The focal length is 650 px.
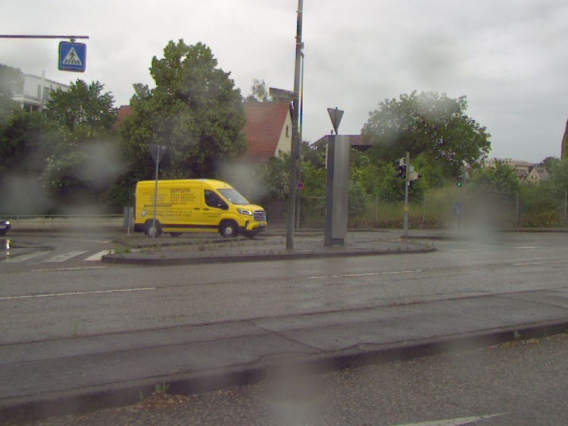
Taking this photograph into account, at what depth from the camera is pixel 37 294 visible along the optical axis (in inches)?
334

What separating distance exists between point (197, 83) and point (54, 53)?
20.3 m

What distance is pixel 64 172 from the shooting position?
43.6 meters

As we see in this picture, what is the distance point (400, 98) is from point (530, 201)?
42782 mm

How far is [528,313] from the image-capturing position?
24.6ft

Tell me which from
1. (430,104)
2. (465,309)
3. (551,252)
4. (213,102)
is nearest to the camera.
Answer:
(465,309)

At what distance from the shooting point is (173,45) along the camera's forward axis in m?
39.8

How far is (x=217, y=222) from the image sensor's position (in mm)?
26609

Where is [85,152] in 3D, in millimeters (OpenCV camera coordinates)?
(-13433, -3947, 42490)

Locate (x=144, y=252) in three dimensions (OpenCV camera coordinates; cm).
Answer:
(-303, 82, 1378)

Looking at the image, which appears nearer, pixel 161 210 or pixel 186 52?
pixel 161 210

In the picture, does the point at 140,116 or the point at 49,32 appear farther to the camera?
the point at 140,116

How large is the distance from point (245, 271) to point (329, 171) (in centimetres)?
719

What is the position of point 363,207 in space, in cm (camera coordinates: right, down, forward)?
(467, -33, 3915)

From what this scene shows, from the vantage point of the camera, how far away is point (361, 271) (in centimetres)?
1200

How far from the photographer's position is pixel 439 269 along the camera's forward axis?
42.1 ft

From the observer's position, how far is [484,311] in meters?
7.56

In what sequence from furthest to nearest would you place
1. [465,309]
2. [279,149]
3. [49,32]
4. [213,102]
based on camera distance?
[279,149], [213,102], [49,32], [465,309]

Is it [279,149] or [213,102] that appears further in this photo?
[279,149]

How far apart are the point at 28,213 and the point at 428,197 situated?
2696 cm

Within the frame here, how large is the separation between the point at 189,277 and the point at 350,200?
2960cm

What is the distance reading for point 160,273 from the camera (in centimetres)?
1123

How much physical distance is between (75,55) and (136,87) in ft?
70.2
